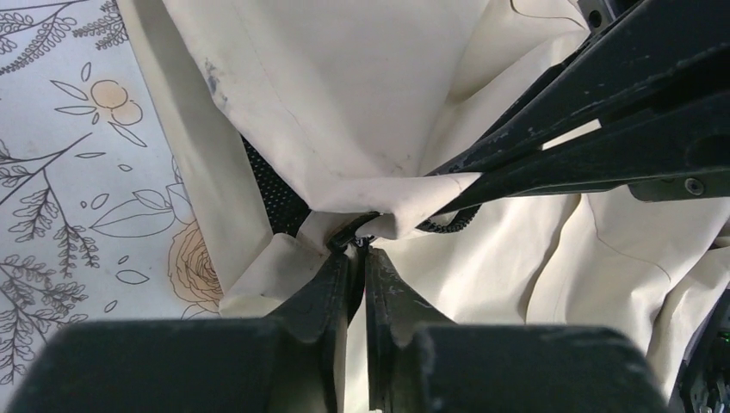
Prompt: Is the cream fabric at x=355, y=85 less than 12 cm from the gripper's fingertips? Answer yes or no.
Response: yes

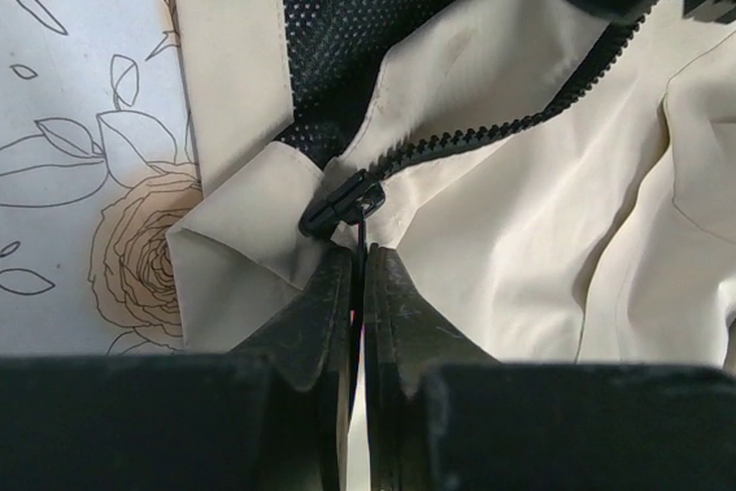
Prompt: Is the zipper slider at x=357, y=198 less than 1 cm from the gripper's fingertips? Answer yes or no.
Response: no

